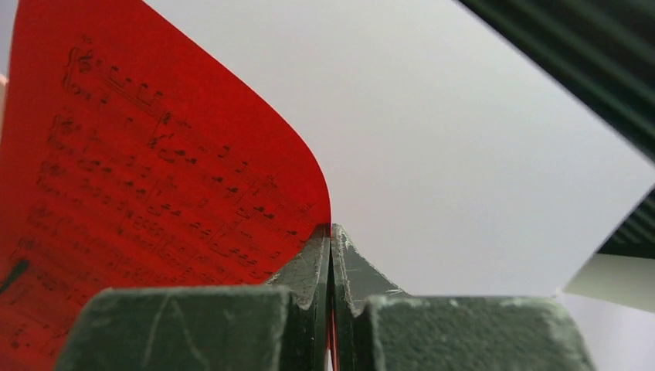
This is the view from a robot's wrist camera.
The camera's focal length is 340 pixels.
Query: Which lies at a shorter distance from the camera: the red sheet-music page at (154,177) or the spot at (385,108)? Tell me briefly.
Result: The red sheet-music page at (154,177) is the nearer one.
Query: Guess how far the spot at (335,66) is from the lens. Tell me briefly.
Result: 54.4 cm.
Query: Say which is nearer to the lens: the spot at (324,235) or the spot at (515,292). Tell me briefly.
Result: The spot at (324,235) is closer to the camera.
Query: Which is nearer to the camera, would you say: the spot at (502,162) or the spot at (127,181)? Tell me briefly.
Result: Looks like the spot at (127,181).
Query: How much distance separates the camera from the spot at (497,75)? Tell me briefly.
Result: Depth: 54.8 cm.
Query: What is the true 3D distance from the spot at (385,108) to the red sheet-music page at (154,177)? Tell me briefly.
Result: Roughly 45.6 cm.
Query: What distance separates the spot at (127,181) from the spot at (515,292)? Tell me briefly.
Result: Close to 61.8 cm.
